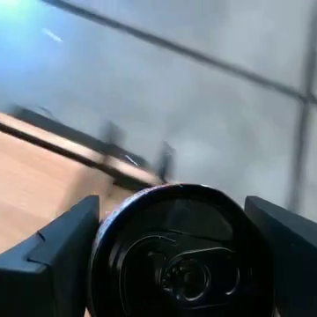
How much space is there between your fingertips and the dark-topped metal can at x=181, y=251? [cm] approx. 2.8 cm
